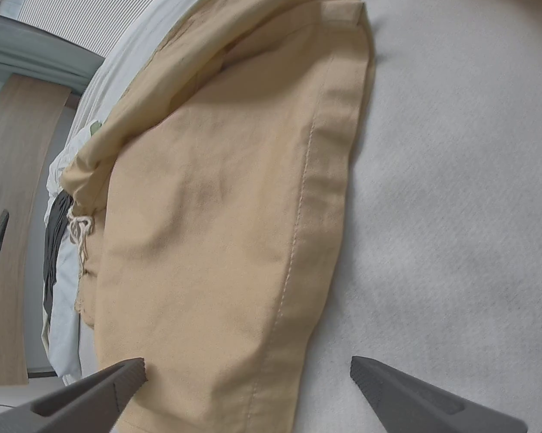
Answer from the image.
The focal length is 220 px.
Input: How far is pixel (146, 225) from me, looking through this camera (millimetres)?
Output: 112 millimetres
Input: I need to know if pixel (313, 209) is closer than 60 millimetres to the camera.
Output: no
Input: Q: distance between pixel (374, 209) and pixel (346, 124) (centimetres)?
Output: 4.1 centimetres
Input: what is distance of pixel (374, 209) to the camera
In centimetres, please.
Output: 9.1 centimetres
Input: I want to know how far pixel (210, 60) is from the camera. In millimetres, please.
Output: 122 millimetres
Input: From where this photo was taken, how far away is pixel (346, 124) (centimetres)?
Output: 9.9 centimetres
